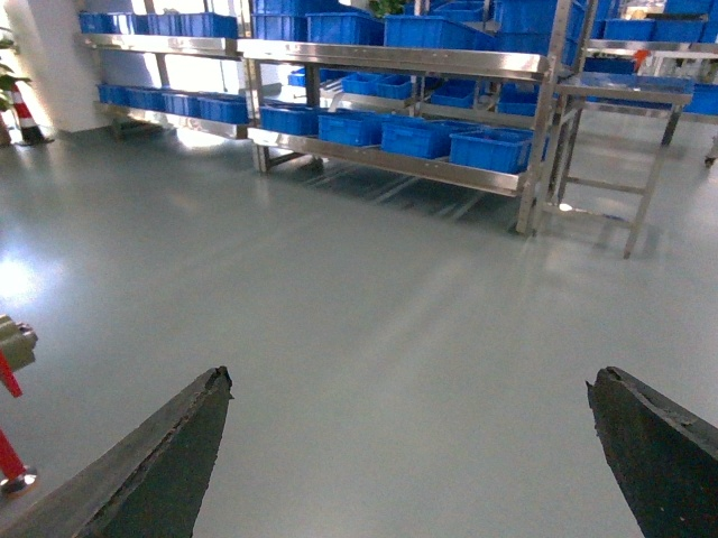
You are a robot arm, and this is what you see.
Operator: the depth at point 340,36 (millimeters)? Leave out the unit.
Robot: 2383
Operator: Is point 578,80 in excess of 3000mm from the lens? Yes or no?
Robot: No
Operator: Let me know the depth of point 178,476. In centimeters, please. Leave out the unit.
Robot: 7.8
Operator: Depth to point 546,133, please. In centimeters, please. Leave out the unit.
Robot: 237.0
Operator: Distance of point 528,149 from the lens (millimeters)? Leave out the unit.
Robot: 2309
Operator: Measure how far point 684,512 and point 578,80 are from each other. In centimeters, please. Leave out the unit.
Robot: 259.5
